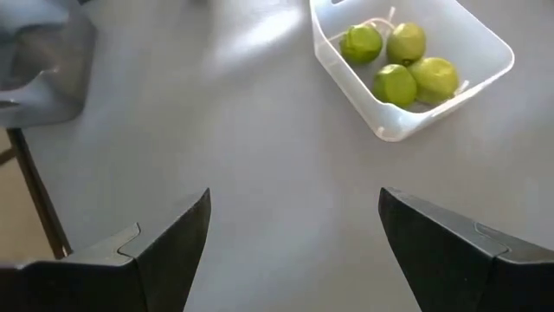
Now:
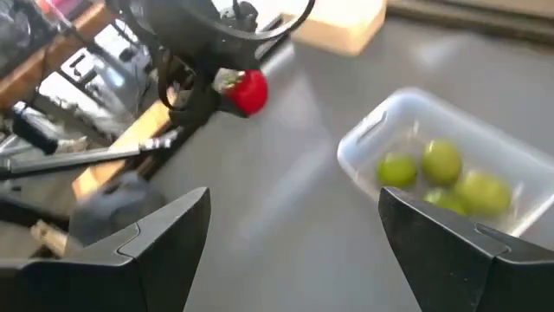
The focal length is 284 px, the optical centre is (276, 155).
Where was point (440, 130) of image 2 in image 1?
[415, 16]
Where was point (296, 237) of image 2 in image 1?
[241, 92]
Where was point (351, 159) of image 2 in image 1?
[320, 20]
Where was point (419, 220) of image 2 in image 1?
on the gripper
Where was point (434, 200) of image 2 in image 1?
[390, 72]
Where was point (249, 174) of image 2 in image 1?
[204, 25]
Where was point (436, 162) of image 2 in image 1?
[403, 43]
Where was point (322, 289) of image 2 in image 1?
[256, 142]
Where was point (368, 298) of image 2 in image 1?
[300, 156]
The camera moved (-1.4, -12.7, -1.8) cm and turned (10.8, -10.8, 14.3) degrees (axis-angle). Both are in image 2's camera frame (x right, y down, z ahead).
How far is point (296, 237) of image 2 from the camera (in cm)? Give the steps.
In image 1: (241, 92)
Lens distortion: small
With the camera's turn undone = (241, 92) rotated by (-10.8, 10.8, -14.3) degrees = (287, 150)
Disparity in y = 150 - 237 = -87 px
Pixels from centre = 150 - 155 = -5 px
Depth = (focal length * move down - pixels from centre * move ahead) / disparity = (284 * (-12.7) - (-5) * (-1.8)) / (-87) = (-3606.8 - 9) / (-87) = -3615.8 / (-87) = 41.6 cm
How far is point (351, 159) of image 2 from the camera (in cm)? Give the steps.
In image 1: (320, 20)
Lens distortion: small
With the camera's turn undone = (320, 20) rotated by (-10.8, 10.8, -14.3) degrees = (344, 64)
Disparity in y = 64 - 159 = -95 px
Pixels from centre = 64 - 155 = -91 px
Depth = (focal length * move down - pixels from centre * move ahead) / disparity = (284 * (-12.7) - (-91) * (-1.8)) / (-95) = (-3606.8 - 163.8) / (-95) = -3770.6 / (-95) = 39.7 cm
